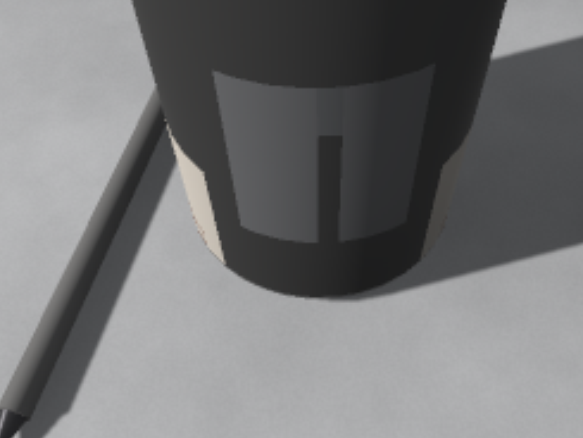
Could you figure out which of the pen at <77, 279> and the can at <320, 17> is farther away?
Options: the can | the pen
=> the pen
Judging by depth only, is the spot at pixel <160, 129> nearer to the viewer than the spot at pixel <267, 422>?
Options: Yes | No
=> No
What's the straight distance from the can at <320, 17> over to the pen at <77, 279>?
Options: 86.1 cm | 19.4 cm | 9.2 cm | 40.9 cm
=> 9.2 cm
